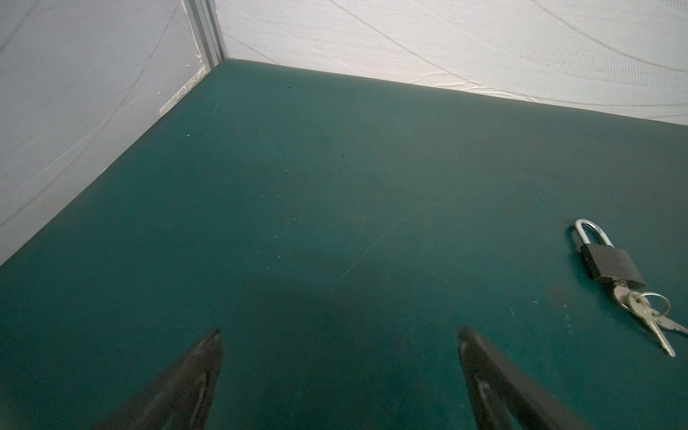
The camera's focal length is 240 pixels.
<question>If the gripper moves 2 in in the direction it points, is it still short of the padlock, or not?
a. No
b. Yes</question>
<answer>b. Yes</answer>
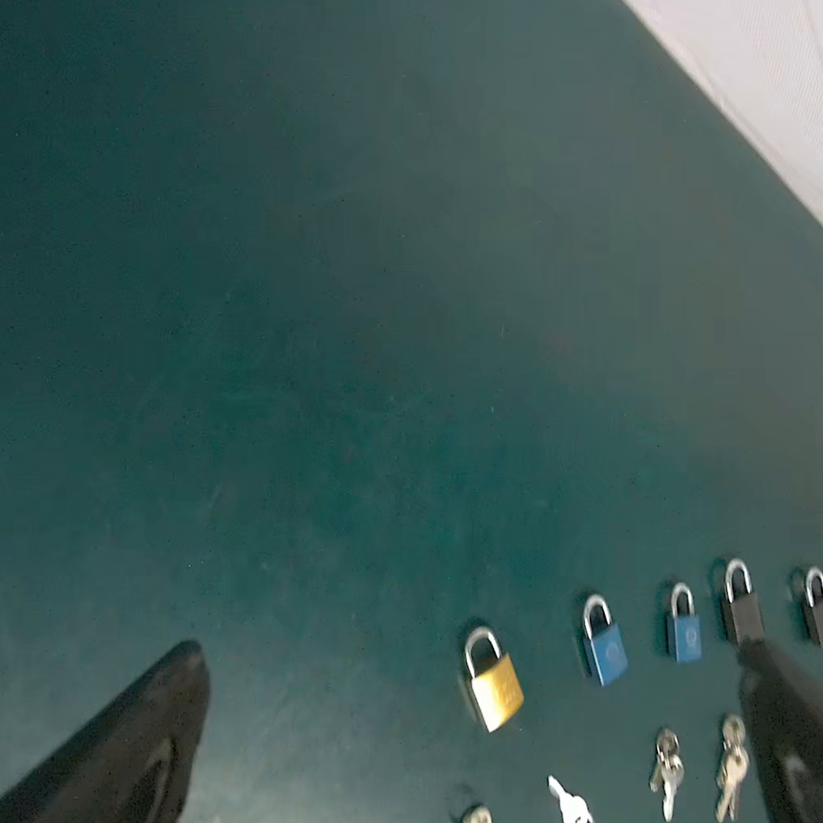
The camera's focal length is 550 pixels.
<question>If the gripper moves 13 in in the direction it points, is it still short of the blue padlock at <682, 622>, or not?
a. Yes
b. No</question>
<answer>b. No</answer>
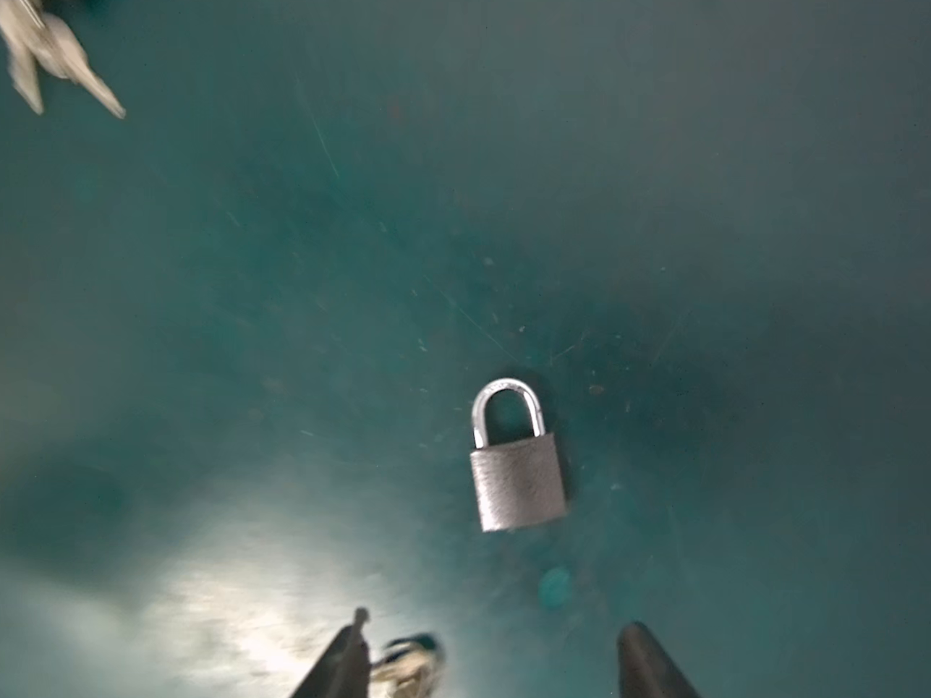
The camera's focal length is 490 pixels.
<question>If the gripper moves 2 in in the direction it points, is it still short of the silver padlock at <519, 484>, or not?
a. No
b. Yes</question>
<answer>b. Yes</answer>
